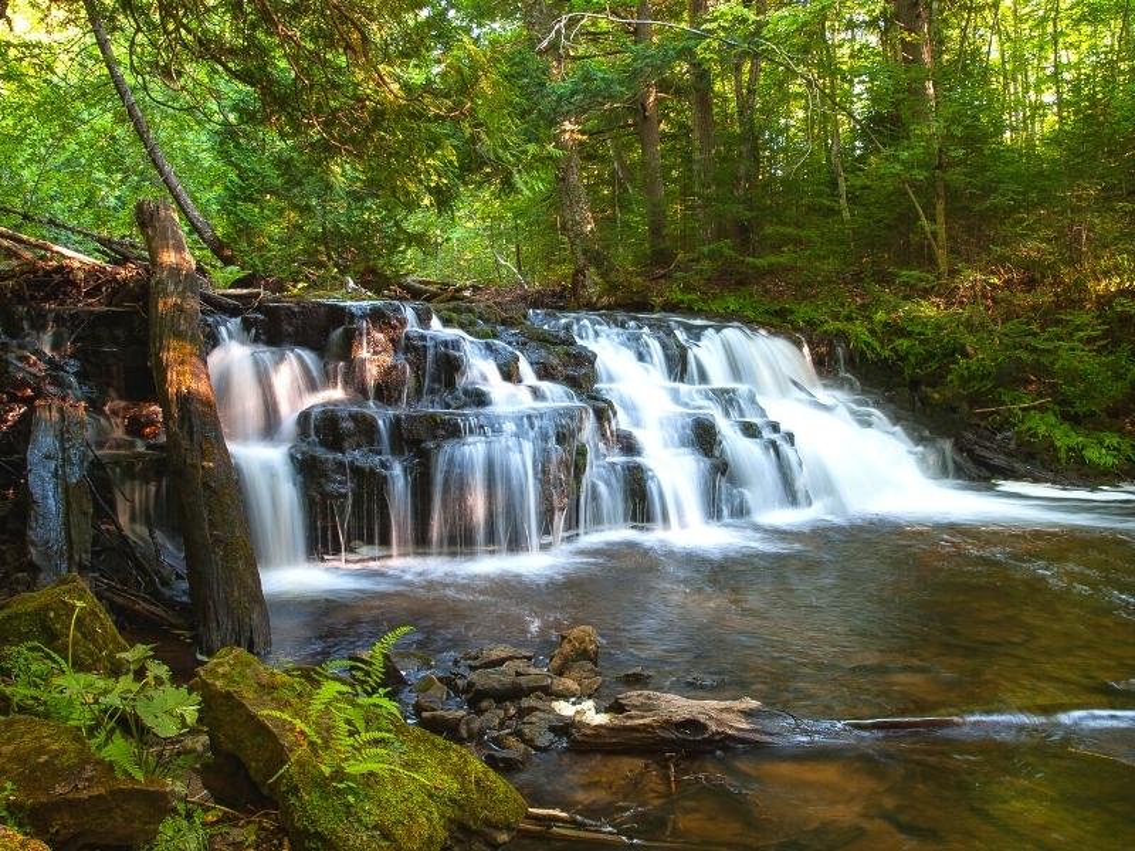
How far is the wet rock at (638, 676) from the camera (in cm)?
481.2
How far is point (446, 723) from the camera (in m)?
4.074
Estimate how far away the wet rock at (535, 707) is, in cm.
425.4
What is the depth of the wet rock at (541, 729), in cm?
400.8
